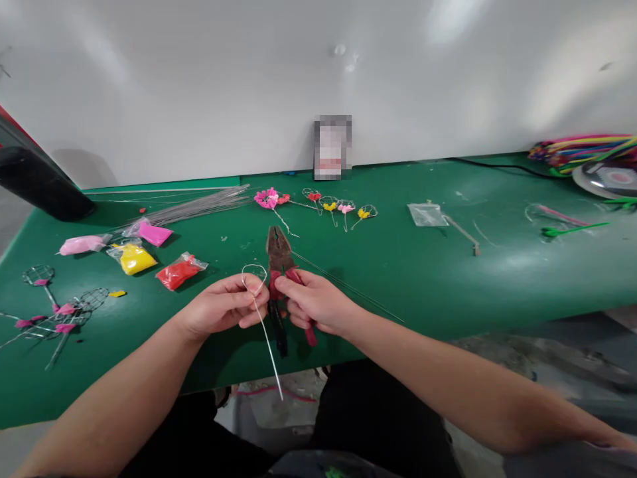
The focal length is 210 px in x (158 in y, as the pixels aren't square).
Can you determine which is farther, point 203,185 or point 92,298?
point 203,185

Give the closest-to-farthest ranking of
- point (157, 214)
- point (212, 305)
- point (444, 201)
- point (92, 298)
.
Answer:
point (212, 305)
point (92, 298)
point (157, 214)
point (444, 201)

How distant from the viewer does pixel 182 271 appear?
291 millimetres

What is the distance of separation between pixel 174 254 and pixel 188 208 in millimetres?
150

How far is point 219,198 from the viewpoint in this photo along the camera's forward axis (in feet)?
1.476

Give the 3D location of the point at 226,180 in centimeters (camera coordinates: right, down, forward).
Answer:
(-23.1, -20.2, 49.9)

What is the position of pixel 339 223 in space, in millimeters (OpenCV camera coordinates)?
(39, -42, 472)

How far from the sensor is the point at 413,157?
0.699 meters

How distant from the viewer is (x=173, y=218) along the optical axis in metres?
0.381

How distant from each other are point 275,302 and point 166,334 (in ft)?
0.434

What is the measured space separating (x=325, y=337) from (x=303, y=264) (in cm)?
14.9

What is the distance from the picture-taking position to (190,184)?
464 millimetres

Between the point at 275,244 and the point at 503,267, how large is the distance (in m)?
0.472

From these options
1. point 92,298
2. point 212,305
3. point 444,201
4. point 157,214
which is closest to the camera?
point 212,305

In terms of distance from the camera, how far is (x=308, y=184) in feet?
1.795

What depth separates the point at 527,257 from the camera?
0.542 meters

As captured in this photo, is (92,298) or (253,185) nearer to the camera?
(92,298)

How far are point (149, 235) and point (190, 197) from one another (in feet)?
0.553

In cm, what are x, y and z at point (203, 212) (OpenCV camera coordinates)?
(-24.7, -7.8, 40.8)

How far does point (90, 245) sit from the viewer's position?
28.2cm

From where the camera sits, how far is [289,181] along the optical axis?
542mm

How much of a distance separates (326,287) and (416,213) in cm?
38.4

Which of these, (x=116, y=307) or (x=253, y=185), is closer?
(x=116, y=307)
